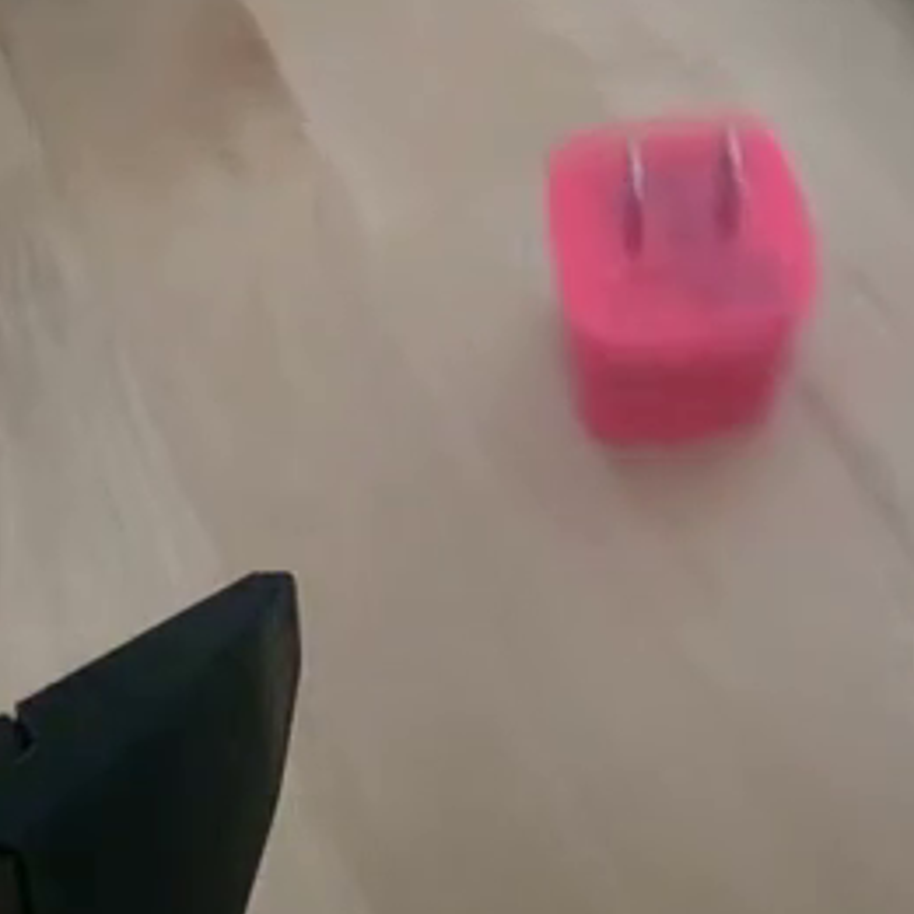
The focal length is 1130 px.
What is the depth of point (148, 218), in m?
0.208
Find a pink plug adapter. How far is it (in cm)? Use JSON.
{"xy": [677, 201], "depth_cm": 15.6}
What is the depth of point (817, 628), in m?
0.168
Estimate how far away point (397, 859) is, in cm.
16.1
